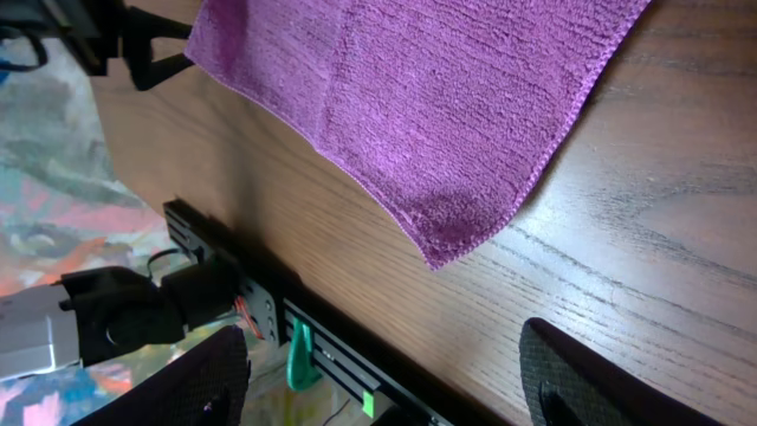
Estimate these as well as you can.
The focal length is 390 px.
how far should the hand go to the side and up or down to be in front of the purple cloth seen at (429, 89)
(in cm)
2.9 to the right and 4.5 up
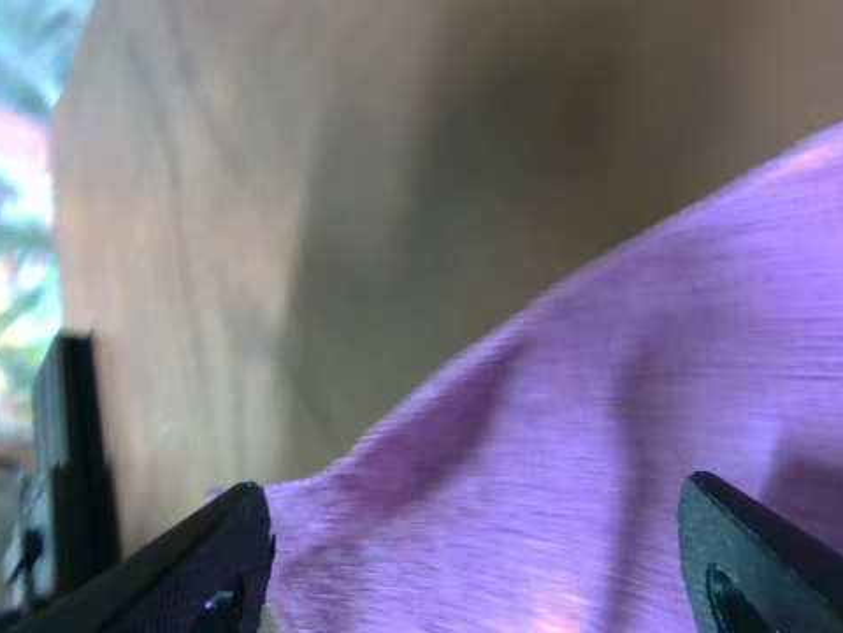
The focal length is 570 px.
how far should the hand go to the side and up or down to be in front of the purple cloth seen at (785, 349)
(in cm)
6.1 to the right and 2.1 up
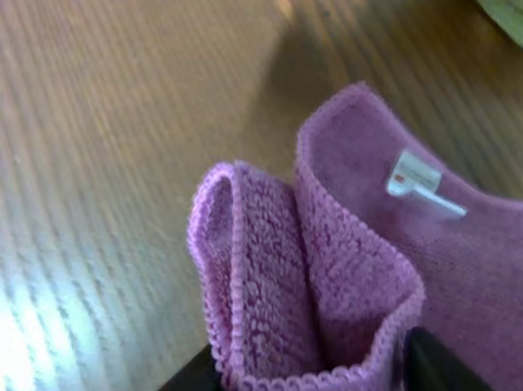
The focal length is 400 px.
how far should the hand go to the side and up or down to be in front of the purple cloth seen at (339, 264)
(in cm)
0.6 to the right and 1.7 up
